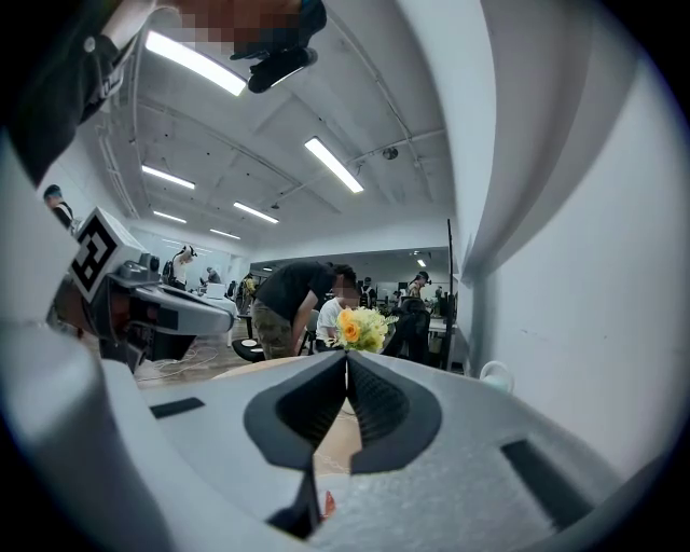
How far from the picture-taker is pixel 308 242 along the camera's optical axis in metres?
4.927

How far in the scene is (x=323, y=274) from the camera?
1080 millimetres

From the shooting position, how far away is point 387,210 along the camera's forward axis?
11.949ft

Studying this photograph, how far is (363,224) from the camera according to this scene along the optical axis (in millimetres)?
3950

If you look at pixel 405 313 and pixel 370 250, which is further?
pixel 370 250

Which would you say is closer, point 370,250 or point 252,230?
point 370,250

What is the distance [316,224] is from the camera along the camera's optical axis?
15.918 feet

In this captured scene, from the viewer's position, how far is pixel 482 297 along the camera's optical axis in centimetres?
129.4

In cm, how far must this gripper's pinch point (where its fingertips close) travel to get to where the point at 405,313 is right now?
137.1

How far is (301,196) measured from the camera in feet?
13.253

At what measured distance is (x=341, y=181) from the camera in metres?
3.230

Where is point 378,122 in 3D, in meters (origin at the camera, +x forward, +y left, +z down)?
(1.661, -0.416, -1.941)

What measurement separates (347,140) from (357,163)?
16.45 inches

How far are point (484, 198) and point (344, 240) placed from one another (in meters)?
3.793

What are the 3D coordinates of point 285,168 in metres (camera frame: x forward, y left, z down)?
(2.922, 1.273, -2.122)

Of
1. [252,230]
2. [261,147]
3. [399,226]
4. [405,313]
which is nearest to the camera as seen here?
[405,313]

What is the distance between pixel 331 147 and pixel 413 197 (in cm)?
198.8

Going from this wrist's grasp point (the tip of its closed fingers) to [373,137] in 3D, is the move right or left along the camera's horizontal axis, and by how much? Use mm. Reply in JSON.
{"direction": "right", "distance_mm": 384}

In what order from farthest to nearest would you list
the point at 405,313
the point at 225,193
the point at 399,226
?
the point at 225,193
the point at 399,226
the point at 405,313

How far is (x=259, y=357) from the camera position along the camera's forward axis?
1.282 meters

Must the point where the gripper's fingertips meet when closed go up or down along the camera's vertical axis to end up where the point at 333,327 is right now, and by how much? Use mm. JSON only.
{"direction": "down", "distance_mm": 540}

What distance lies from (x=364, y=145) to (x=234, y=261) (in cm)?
594.8

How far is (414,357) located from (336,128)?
2998mm

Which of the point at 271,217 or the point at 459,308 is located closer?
the point at 459,308

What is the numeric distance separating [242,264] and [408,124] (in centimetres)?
638.4

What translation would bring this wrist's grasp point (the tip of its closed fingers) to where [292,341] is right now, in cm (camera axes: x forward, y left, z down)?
(84.3, 33.3, 38.5)

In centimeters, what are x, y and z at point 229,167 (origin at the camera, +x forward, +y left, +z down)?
(295.1, 276.7, -244.2)
